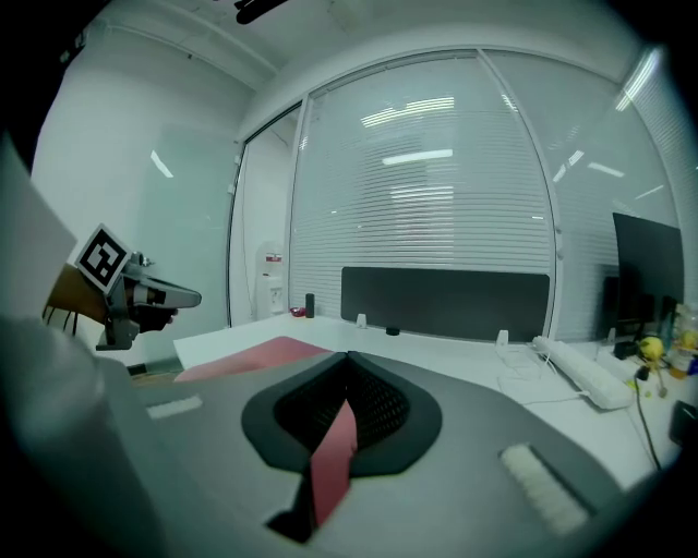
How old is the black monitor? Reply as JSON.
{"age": null, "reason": "can't tell from the photo"}

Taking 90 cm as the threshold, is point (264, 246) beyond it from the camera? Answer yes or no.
Yes

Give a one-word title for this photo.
Gripping

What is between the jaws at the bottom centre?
A pink, fabric-like strip

